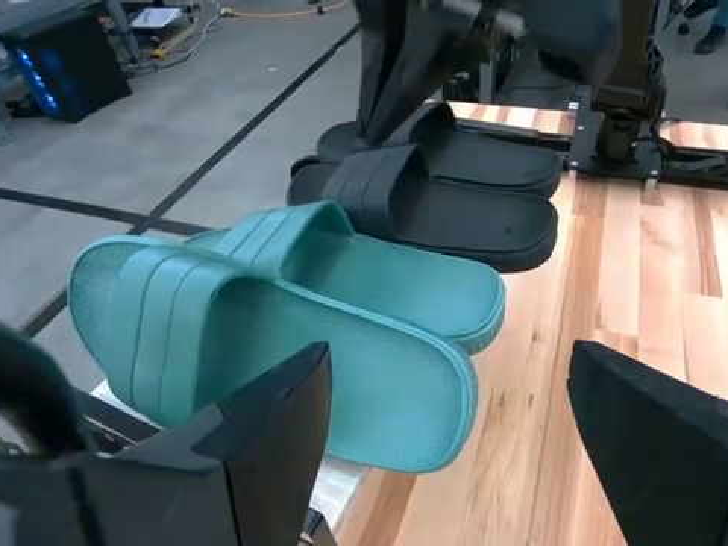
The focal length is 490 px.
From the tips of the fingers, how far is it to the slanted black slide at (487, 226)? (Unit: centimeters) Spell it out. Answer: twenty-nine centimetres
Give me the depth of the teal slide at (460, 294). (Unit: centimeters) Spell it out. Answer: thirty-four centimetres
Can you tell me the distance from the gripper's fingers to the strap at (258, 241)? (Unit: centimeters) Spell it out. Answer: twenty-six centimetres
